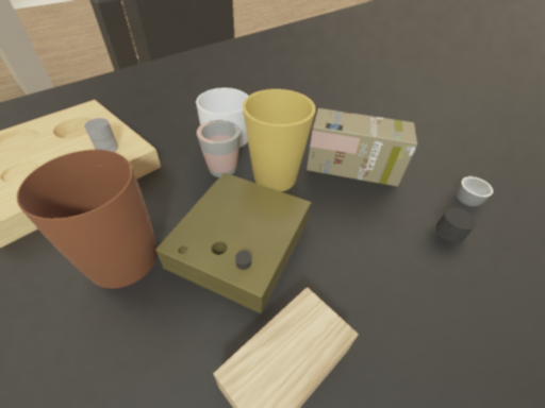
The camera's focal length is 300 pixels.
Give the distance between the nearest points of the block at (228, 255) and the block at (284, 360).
Roughly 2.0 cm.

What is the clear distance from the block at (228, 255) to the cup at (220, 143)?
Roughly 2.2 cm.

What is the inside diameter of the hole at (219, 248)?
Roughly 1.4 cm.

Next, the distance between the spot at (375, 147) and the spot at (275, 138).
Roughly 12.3 cm.

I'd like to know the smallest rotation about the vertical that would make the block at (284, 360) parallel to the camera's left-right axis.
Roughly 43°.

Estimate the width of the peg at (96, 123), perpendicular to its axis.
Roughly 2.5 cm.

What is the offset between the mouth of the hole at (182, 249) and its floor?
Roughly 0.5 cm.

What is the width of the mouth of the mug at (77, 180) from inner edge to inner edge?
Roughly 7.2 cm.

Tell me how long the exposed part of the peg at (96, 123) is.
Roughly 3.3 cm.

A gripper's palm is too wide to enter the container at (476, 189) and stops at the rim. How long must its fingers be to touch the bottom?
Roughly 1.6 cm.

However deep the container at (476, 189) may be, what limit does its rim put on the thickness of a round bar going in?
Roughly 3.0 cm.

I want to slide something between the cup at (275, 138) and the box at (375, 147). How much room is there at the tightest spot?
Roughly 1.0 cm.

